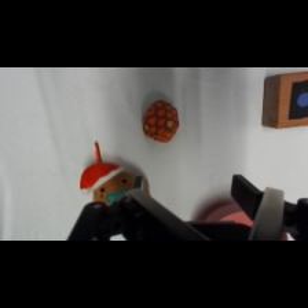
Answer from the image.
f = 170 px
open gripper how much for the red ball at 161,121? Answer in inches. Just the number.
2.3

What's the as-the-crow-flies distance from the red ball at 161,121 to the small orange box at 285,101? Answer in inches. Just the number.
8.3

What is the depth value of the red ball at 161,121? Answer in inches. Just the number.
10.2

